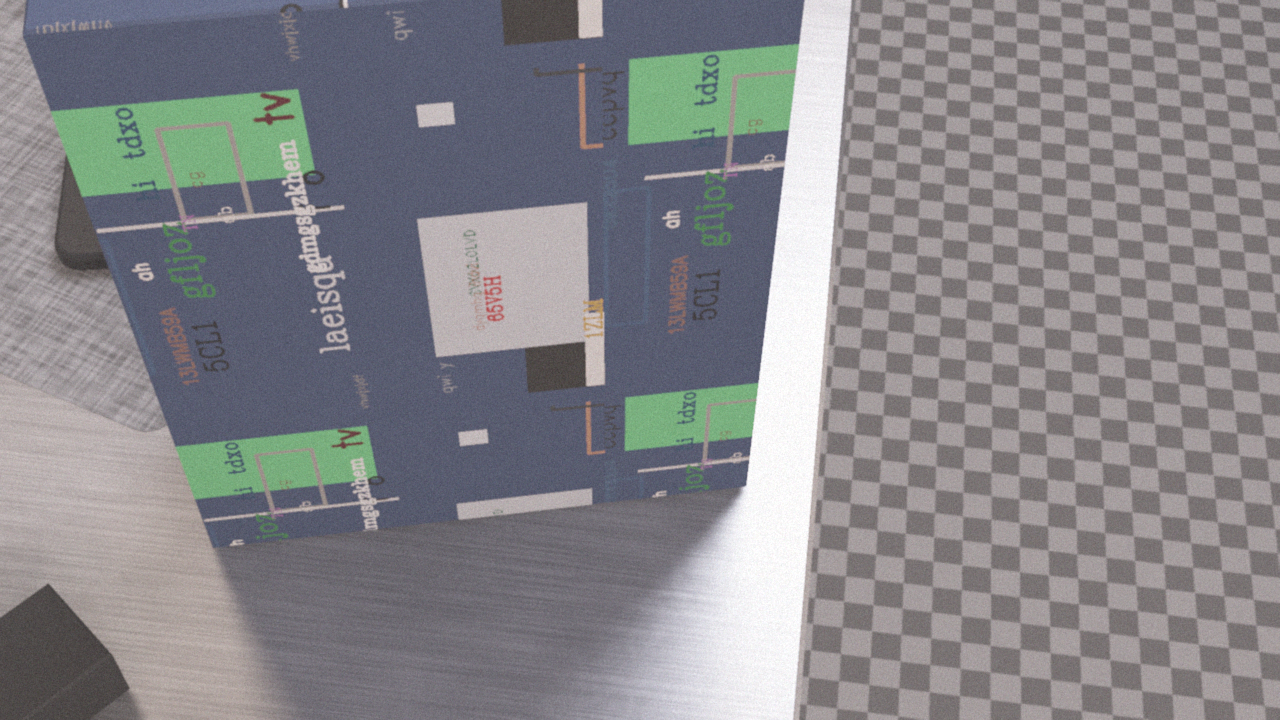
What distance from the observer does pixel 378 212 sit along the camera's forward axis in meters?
0.412

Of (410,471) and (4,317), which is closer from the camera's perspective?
(410,471)

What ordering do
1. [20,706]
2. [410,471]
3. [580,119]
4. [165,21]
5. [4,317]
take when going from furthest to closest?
[4,317]
[410,471]
[20,706]
[580,119]
[165,21]

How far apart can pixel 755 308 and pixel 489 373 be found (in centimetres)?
7.6

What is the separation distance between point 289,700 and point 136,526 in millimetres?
81

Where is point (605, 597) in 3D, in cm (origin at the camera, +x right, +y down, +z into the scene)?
(-1.1, 7.3, 51.5)

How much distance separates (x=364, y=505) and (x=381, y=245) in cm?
12.0

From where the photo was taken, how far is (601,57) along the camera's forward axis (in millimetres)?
382

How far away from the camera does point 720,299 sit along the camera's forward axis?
459mm

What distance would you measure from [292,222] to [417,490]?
0.127 meters

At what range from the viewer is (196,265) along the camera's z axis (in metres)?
0.418

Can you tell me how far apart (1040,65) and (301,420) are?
4.057 ft

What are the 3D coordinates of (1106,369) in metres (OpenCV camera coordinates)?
(0.379, 0.008, 1.369)

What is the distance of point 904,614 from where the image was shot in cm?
123.2

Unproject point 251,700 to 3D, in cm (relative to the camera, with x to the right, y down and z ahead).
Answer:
(-11.4, 10.0, 49.3)

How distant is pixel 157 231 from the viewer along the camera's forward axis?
0.407 metres

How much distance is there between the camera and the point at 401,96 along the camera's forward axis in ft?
1.256

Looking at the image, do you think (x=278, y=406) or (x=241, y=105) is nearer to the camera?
(x=241, y=105)

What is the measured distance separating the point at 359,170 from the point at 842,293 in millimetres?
1040

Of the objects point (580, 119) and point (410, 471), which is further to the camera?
point (410, 471)

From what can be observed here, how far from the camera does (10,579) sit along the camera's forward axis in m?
0.516

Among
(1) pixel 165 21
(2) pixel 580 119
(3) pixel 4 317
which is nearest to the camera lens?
(1) pixel 165 21

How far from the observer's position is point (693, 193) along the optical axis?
1.389 feet
